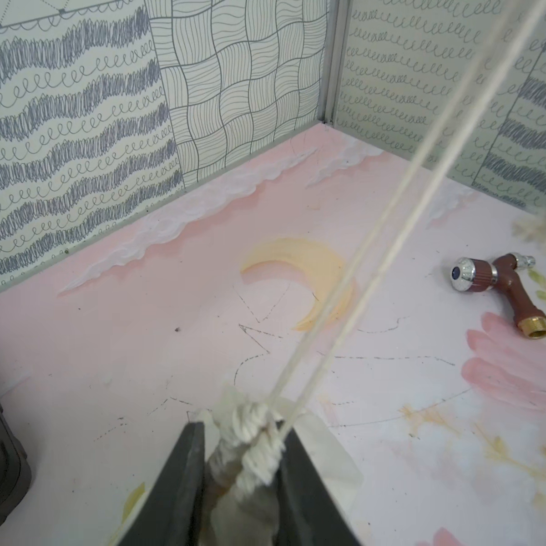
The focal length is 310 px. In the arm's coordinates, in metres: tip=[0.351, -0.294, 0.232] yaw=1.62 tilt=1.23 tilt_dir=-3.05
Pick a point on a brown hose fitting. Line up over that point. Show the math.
Brown hose fitting: at (501, 287)
Spot straight below the gripper: (238, 438)
Offset right in the picture ≈ 0.296 m
Offset up in the picture ≈ 0.208 m
Picture right, in the arm's axes = (cos(yaw), sin(yaw)) = (cos(1.62), sin(1.62)) = (-0.049, 0.999)
Picture up, in the arm's axes = (-sin(yaw), cos(yaw)) = (-0.999, -0.049)
Move = offset right × picture right + offset up × picture up = 0.296 × (-0.049, 0.999) + 0.208 × (-0.999, -0.049) = (-0.222, 0.286) m
Target = tip + move = (0.351, -0.294) + (-0.222, 0.286) = (0.129, -0.008) m
Length of the move = √((-0.222)² + 0.286²) = 0.362 m
Lined up to begin with (within 0.02 m)? 0.362 ≥ 0.02, so no
